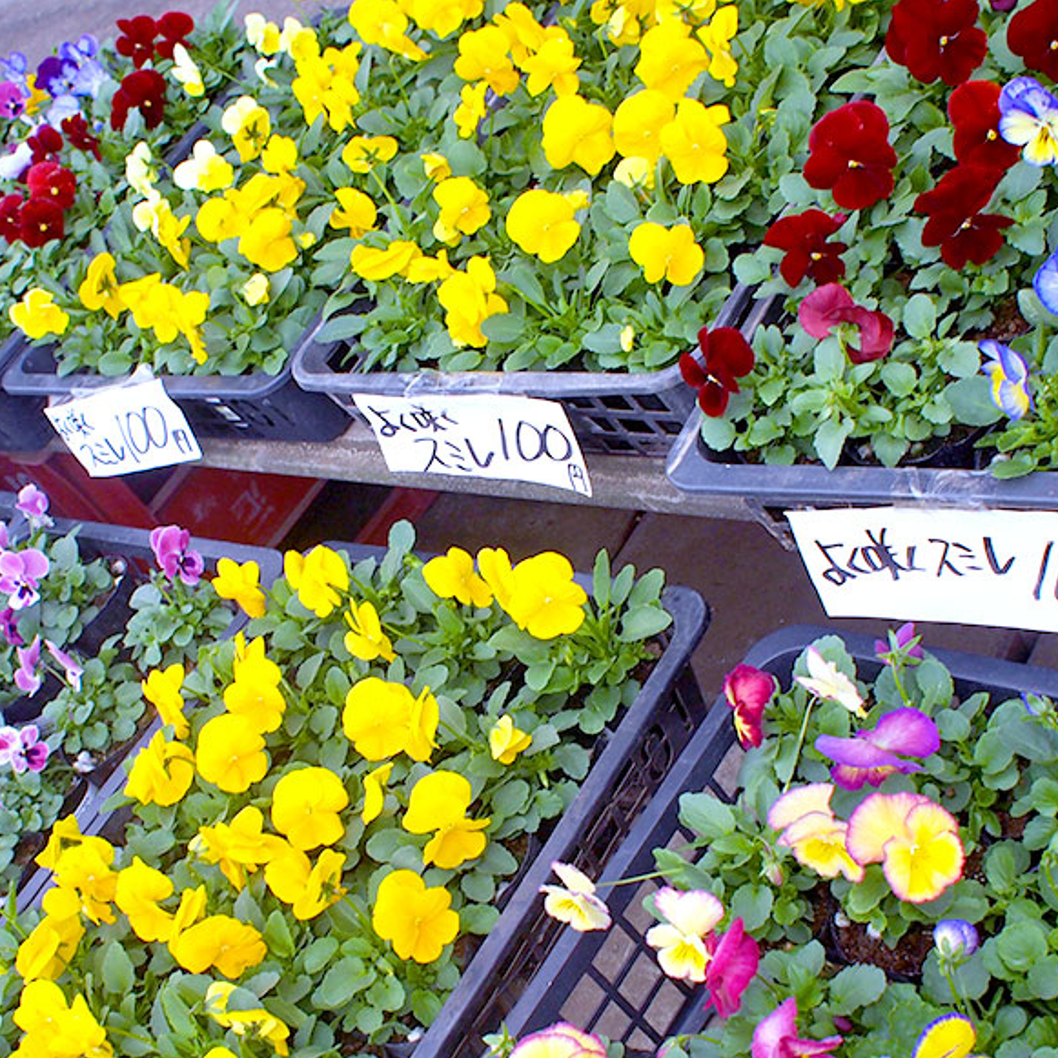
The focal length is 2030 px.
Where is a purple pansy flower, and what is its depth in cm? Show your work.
Location: (880, 747)
Endpoints: (831, 767), (936, 727)
Size in pixels = √((936 - 831)² + (767 - 727)²) = 112 px
True size ≈ 5.1 cm
Distance = focal length × true size / size in pixels = 2030 × 5.1 / 112 = 92.4 cm
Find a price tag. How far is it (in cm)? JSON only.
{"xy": [984, 570], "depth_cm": 98.8}
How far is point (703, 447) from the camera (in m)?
1.088
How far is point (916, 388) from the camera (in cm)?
101.8
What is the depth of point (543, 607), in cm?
107.6
